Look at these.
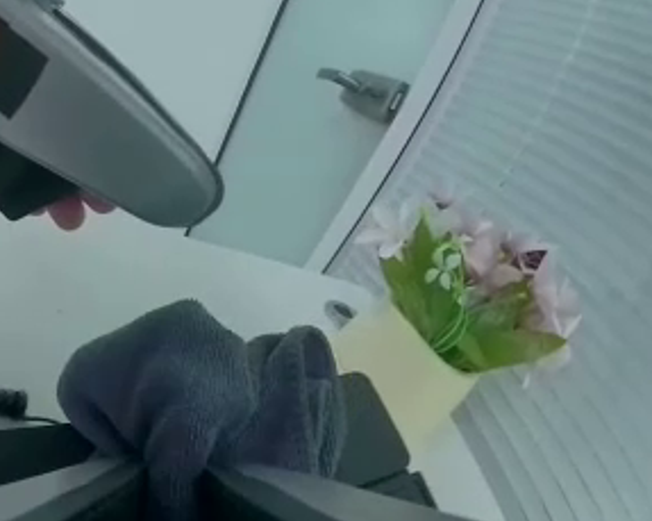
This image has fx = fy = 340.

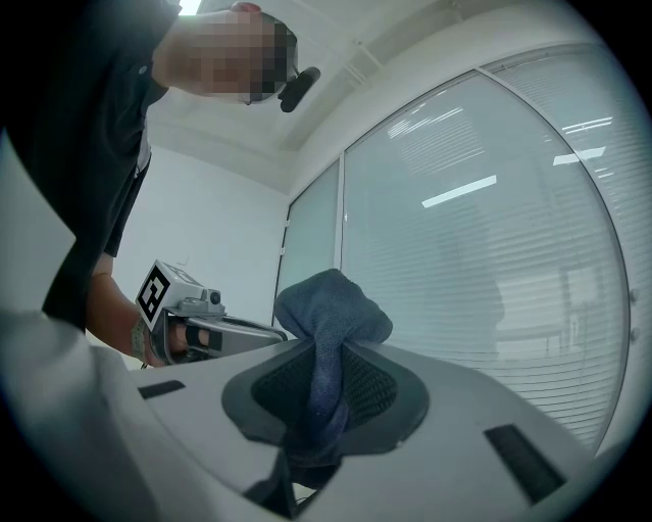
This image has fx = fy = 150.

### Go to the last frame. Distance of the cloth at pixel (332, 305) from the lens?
About 103 millimeters

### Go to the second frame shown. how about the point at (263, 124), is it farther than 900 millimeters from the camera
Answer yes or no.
Yes

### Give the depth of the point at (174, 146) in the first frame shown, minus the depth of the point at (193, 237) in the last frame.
-1018 millimeters

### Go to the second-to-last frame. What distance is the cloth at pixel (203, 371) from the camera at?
About 98 millimeters

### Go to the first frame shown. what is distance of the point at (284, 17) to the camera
About 1121 millimeters

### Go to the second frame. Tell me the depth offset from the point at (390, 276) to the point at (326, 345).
About -478 millimeters

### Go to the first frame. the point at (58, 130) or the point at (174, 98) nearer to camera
The point at (58, 130)

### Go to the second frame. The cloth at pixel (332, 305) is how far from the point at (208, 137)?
About 2324 millimeters

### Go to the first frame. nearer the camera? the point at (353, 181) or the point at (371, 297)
The point at (371, 297)

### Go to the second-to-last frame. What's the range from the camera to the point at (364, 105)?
About 643 millimeters

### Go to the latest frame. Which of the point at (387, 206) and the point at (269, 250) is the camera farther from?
The point at (269, 250)

